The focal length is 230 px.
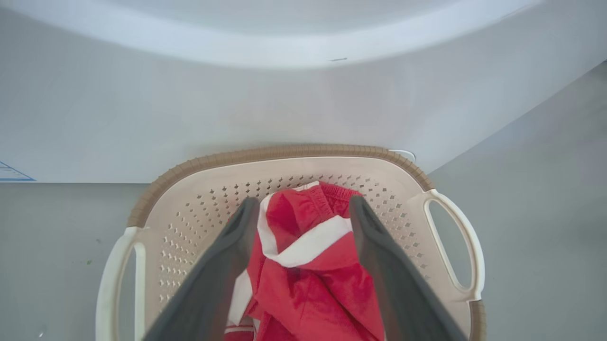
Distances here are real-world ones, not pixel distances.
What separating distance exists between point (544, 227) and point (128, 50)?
0.699m

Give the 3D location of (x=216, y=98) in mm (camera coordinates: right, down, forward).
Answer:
(-59, -45, 158)

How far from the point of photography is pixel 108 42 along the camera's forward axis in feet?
0.402

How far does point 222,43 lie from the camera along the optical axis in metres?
0.132

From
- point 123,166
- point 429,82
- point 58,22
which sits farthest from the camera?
point 123,166

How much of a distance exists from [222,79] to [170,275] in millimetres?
193

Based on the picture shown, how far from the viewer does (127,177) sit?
24.6 centimetres

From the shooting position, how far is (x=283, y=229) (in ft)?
0.737

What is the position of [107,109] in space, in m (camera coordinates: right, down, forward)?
(-0.132, -0.037, 0.153)

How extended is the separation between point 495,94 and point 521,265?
1.299 ft

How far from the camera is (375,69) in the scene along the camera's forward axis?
15.1 cm

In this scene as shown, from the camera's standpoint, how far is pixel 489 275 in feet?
1.221

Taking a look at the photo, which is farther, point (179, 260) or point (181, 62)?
point (179, 260)

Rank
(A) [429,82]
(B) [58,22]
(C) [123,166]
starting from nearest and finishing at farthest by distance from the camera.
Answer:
1. (B) [58,22]
2. (A) [429,82]
3. (C) [123,166]

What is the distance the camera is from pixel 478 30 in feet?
0.424

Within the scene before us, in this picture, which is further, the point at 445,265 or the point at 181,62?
the point at 445,265

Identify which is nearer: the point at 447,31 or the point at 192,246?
the point at 447,31

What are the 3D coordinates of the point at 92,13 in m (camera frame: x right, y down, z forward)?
(-0.105, -0.076, 0.110)

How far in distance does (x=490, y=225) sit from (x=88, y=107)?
1.900ft

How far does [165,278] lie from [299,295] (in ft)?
0.423

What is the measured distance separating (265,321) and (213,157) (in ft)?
0.491

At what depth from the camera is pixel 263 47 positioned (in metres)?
0.136

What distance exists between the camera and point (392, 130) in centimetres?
22.1
